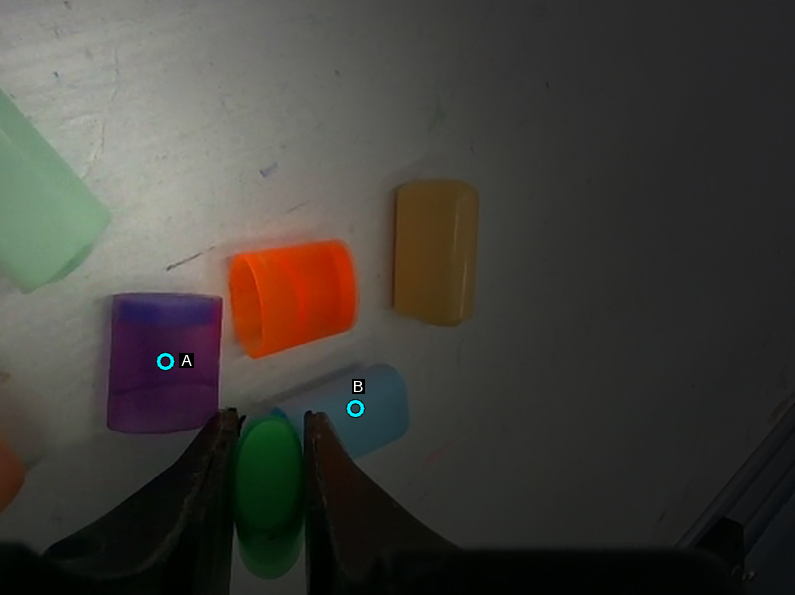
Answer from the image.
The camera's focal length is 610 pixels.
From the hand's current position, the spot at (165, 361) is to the left.
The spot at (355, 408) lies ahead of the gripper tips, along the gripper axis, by 0.5 in.
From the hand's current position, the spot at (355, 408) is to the right.
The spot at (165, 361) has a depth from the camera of 5.4 in.
